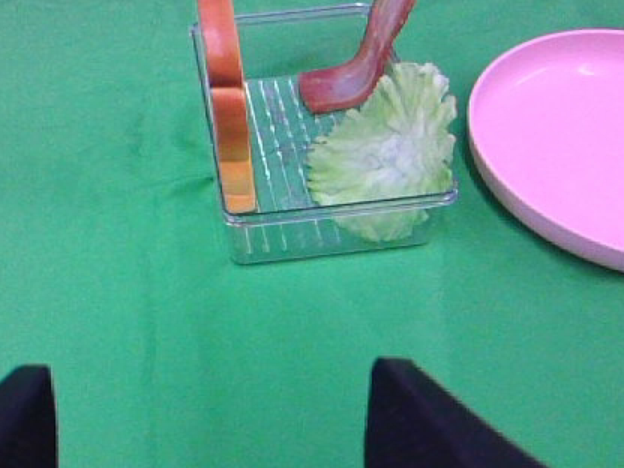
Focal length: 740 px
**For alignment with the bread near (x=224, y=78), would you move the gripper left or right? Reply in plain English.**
For the bread near (x=224, y=78), it's right.

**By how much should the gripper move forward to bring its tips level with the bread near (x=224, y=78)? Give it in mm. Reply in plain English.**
283 mm.

